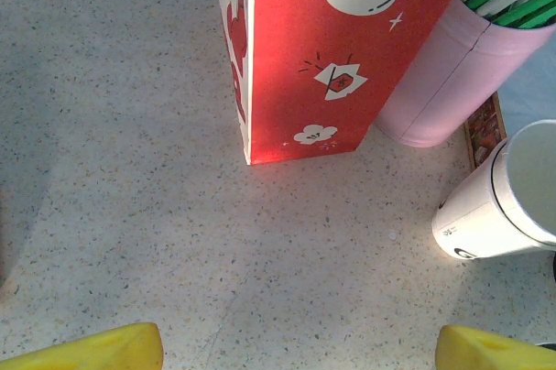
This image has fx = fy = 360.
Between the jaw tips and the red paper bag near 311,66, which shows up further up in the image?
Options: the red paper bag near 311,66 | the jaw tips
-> the red paper bag near 311,66
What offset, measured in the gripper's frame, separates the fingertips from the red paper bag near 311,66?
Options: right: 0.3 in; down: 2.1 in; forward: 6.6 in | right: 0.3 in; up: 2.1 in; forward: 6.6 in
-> right: 0.3 in; up: 2.1 in; forward: 6.6 in
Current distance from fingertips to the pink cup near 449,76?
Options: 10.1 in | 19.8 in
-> 10.1 in
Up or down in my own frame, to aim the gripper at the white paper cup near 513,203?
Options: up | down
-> down
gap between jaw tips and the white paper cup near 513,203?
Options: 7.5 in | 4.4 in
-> 7.5 in
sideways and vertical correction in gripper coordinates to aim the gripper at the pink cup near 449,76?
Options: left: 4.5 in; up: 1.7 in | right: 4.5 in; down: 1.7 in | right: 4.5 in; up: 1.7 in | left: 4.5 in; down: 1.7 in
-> right: 4.5 in; up: 1.7 in
